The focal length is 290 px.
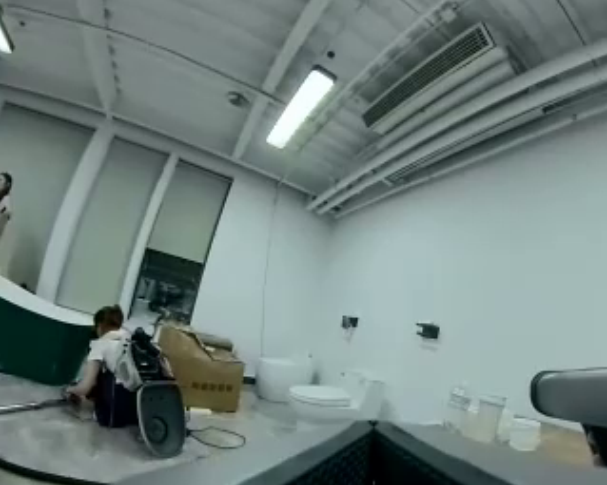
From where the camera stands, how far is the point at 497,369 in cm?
138.3

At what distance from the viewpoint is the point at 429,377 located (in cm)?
183.6

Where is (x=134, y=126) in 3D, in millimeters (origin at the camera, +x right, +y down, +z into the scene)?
(-2290, -1569, 3687)

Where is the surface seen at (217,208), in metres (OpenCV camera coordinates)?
(-1.169, -0.474, 4.007)

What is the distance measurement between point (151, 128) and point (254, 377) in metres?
3.412

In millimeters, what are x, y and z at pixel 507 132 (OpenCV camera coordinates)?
(1514, -920, 1833)

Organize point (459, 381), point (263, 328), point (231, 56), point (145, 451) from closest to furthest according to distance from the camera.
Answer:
point (145, 451), point (459, 381), point (231, 56), point (263, 328)

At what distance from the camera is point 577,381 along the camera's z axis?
0.274 ft

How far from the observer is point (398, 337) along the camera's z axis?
7.502 feet

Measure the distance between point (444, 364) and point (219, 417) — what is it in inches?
74.93

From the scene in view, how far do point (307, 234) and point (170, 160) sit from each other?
6.928 ft

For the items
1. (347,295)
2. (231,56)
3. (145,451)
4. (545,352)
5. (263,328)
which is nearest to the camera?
(545,352)

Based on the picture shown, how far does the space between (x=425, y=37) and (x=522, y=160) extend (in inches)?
44.40

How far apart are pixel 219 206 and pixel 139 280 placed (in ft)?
4.603

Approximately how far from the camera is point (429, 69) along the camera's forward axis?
176.2 centimetres

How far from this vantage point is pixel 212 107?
3203 millimetres

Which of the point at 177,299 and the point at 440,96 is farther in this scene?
the point at 177,299

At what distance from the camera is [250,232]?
13.030 feet

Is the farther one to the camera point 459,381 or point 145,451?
point 459,381

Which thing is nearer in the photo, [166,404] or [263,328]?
[166,404]

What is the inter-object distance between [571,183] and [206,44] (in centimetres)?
301.5

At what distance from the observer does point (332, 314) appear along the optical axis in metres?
3.444

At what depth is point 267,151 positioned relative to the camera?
3784 millimetres
